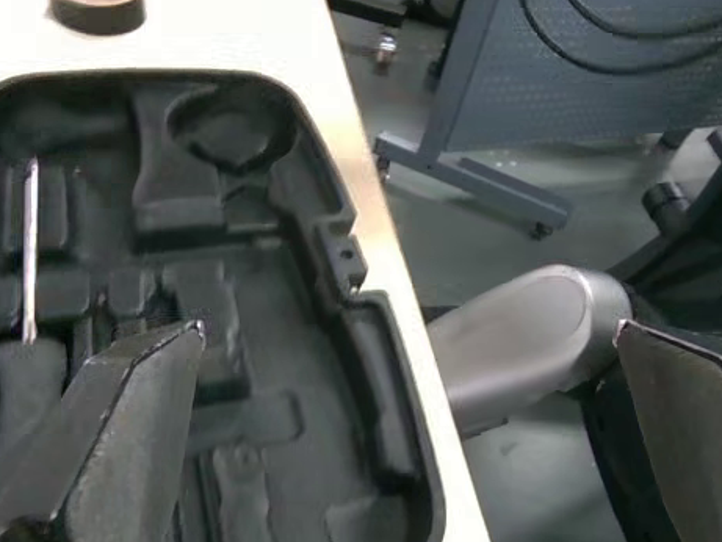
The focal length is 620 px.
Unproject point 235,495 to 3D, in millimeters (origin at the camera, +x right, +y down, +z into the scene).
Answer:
(-38, 68, 182)

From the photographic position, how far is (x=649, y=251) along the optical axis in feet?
2.19

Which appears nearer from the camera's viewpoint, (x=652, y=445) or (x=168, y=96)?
(x=652, y=445)

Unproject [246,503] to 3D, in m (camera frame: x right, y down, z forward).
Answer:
(-0.034, 0.070, 0.181)

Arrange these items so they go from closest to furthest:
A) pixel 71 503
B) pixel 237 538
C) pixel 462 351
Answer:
1. pixel 71 503
2. pixel 237 538
3. pixel 462 351

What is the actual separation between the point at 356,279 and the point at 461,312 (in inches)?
10.13

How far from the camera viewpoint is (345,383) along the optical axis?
22.7 centimetres

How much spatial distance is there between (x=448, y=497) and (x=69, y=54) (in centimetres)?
28.6

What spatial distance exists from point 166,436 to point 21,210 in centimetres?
19.2

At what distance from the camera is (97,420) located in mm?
68

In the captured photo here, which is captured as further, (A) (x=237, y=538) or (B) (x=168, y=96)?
(B) (x=168, y=96)

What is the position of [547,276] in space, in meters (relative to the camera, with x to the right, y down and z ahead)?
(0.136, 0.004, 0.455)

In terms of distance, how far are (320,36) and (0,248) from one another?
235 millimetres

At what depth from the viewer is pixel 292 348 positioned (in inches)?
9.24

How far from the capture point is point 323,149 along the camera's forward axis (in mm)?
279

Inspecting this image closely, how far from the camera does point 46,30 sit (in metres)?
0.33

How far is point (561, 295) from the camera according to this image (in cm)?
44.2

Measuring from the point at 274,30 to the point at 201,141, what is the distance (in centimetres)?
13.2

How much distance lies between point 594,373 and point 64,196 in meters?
0.35

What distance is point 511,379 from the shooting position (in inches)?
16.92

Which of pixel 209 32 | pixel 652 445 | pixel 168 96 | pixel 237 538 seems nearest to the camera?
pixel 652 445

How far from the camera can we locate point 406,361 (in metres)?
0.22
